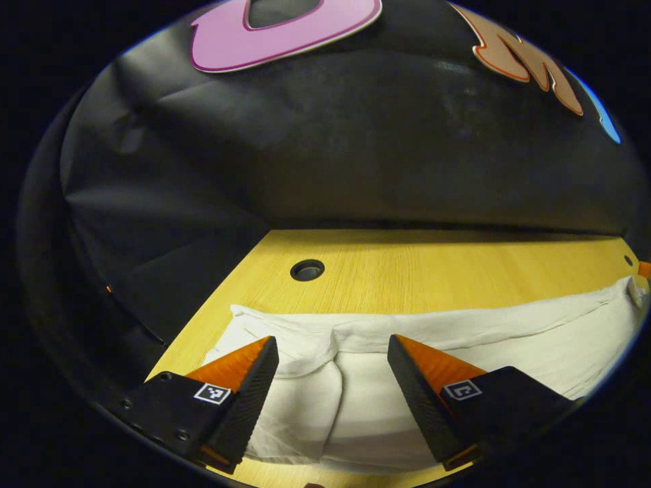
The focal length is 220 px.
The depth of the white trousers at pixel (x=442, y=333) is 18 centimeters.
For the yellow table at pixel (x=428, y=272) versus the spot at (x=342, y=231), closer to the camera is the yellow table at pixel (x=428, y=272).
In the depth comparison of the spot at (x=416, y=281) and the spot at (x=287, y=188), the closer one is the spot at (x=416, y=281).
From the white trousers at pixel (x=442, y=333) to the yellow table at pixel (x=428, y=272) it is 11 centimeters.
